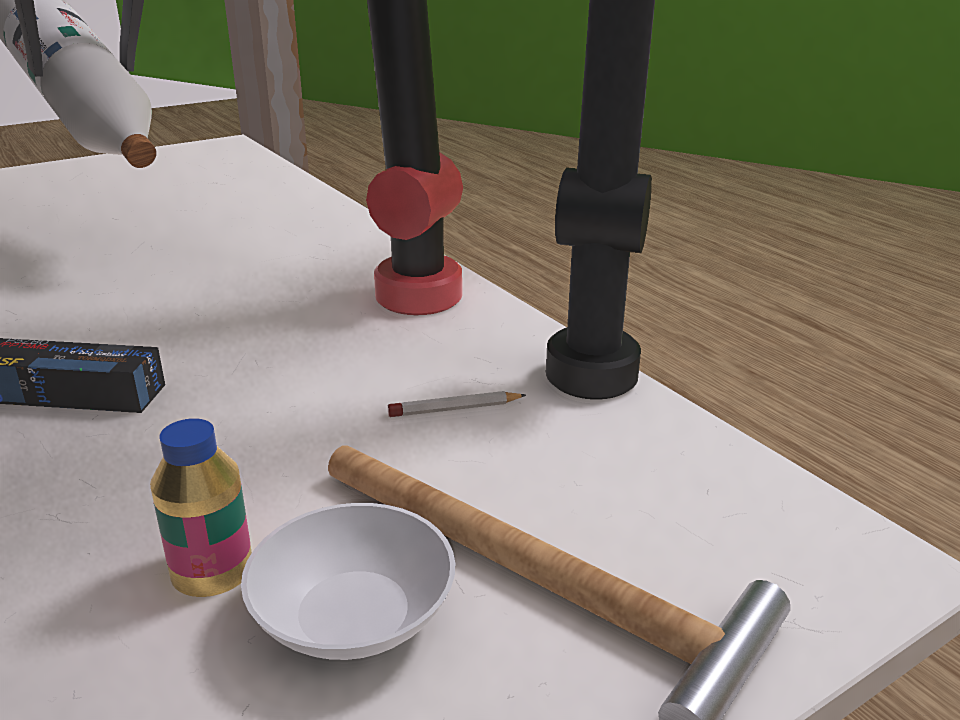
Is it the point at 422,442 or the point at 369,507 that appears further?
the point at 422,442

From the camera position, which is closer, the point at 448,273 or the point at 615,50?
the point at 615,50

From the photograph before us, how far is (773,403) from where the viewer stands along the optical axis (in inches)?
79.97

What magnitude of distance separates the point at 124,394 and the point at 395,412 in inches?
8.60

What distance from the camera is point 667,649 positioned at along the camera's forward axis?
1.579ft

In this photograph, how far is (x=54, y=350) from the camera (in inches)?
28.57

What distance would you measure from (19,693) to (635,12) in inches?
22.41

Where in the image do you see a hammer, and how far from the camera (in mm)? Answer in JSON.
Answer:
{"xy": [596, 590], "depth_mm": 503}

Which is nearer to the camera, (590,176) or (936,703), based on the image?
(590,176)

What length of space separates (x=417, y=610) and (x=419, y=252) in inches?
17.05

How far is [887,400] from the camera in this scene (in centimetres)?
204.5

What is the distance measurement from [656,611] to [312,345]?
445 mm

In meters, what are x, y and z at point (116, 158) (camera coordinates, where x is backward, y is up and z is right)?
(-1.370, 0.315, -0.569)

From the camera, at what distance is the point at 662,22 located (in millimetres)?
3745

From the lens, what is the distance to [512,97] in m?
4.243

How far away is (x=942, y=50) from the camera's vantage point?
328.0 centimetres

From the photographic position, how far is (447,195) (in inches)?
33.31

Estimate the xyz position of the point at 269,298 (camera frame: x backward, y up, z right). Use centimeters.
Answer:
(-90.9, 6.4, -21.9)

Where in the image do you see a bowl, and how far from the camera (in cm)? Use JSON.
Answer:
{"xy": [348, 579], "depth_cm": 53.6}
